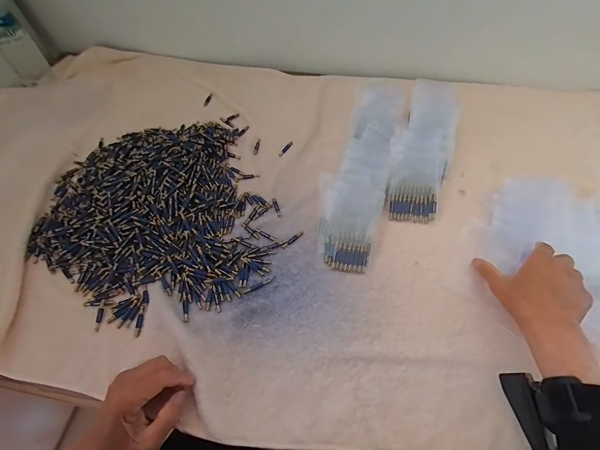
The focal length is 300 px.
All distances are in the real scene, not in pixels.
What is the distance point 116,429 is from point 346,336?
262 millimetres

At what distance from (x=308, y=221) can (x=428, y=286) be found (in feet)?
0.64

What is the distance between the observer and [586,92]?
62.8cm

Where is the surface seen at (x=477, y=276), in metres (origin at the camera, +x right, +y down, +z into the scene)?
(0.242, 0.070, 0.414)

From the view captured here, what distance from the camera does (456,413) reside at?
339 millimetres

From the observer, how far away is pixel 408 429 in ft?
1.09

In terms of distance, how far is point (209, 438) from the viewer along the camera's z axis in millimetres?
330

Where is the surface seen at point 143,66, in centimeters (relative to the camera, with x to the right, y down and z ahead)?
(-34.7, -35.1, 67.3)

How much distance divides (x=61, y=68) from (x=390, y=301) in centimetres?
86.0

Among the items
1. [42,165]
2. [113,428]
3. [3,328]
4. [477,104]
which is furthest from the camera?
[42,165]

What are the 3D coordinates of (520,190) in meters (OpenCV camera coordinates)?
(0.337, -0.053, 0.466)

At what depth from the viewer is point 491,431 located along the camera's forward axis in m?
0.33

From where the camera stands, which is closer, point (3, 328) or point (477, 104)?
point (3, 328)

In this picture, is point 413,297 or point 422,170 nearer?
point 413,297

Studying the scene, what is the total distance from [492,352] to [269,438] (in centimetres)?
28.1

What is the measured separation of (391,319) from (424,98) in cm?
43.5

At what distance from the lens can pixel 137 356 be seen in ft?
1.23

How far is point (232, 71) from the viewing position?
662 mm

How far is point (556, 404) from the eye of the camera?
27.5cm

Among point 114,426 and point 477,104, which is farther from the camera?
point 477,104

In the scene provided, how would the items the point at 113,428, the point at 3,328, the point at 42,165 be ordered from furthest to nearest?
the point at 42,165
the point at 3,328
the point at 113,428

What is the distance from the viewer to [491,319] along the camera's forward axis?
15.34 inches

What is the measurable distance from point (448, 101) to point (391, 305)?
428 millimetres
